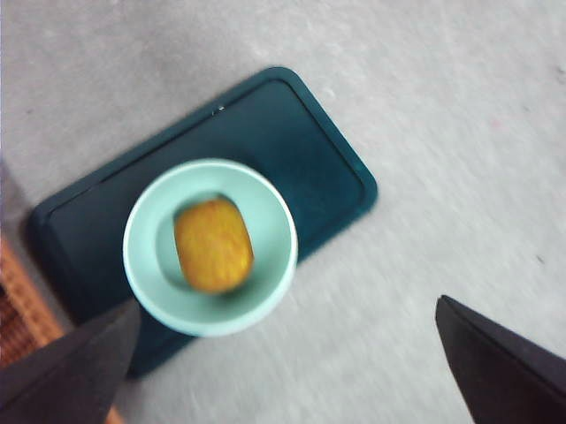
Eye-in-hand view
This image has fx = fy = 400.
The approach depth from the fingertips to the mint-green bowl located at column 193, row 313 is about 14.1 centimeters.
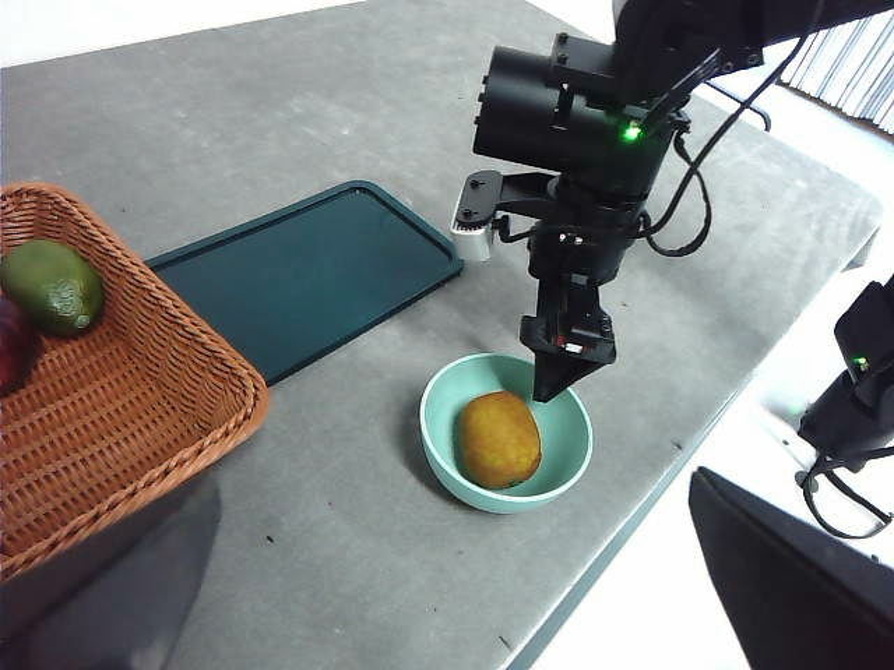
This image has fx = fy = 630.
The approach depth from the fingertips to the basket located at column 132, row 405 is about 28.6 centimeters.
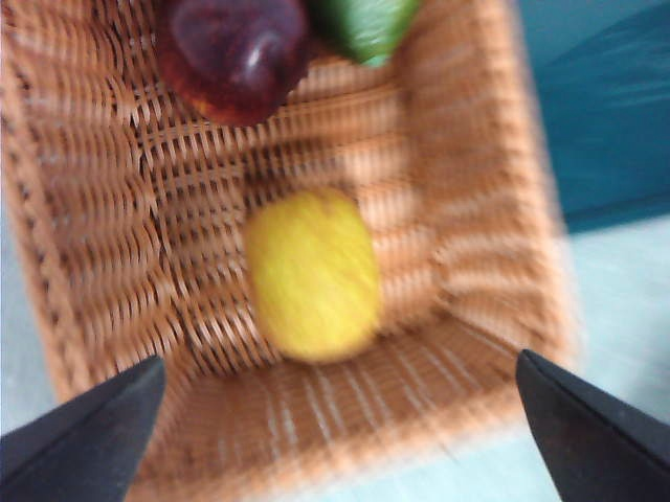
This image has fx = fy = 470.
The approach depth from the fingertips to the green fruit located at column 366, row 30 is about 10.2 centimeters.
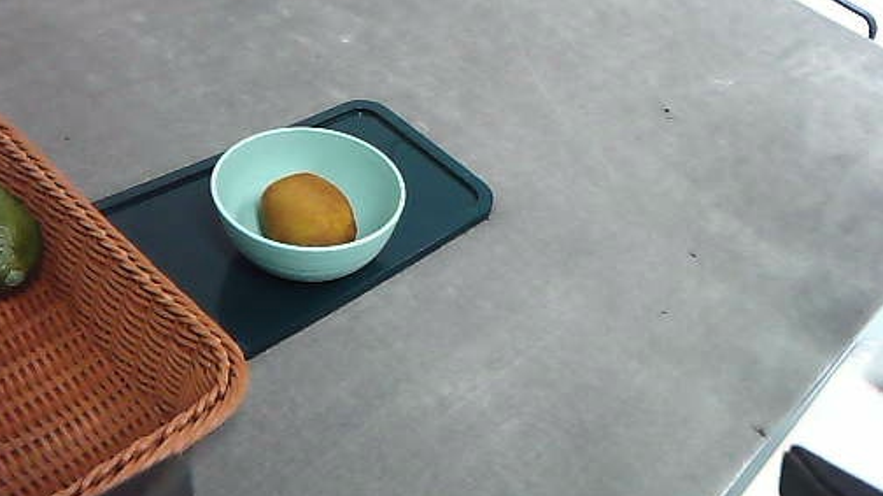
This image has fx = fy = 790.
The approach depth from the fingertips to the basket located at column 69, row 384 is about 28.2 centimeters.
